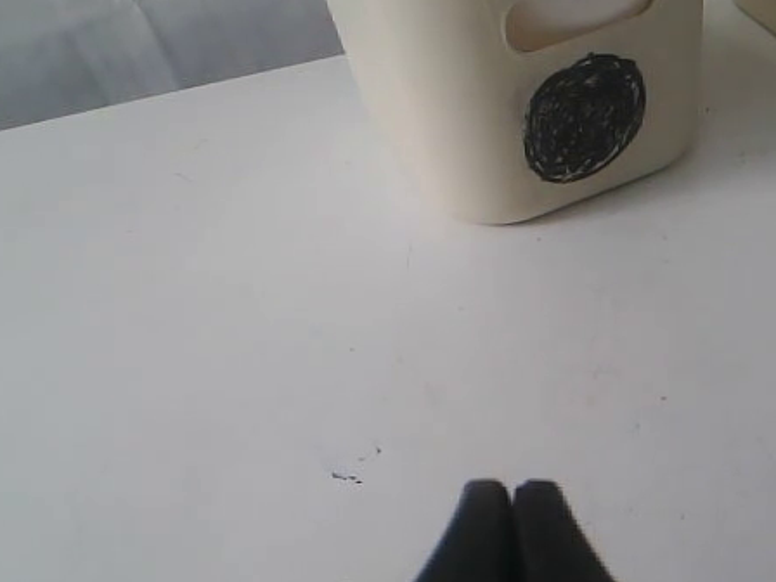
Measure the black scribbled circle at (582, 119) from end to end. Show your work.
Real size ≈ 6.9 cm
Endpoints: (524, 150), (644, 86)
Size in pixels = √((644 − 524)² + (150 − 86)²) = 136 px
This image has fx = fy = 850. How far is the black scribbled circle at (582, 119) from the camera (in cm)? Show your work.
Depth = focal length × real size ÷ size in pixels = 850 × 6.9 ÷ 136 = 43.1 cm
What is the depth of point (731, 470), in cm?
31.3
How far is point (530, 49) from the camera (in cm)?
39.5
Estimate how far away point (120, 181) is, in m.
0.595
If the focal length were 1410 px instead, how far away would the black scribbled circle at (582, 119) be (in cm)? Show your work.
Depth = focal length × real size ÷ size in pixels = 1410 × 6.9 ÷ 136 = 71.5 cm
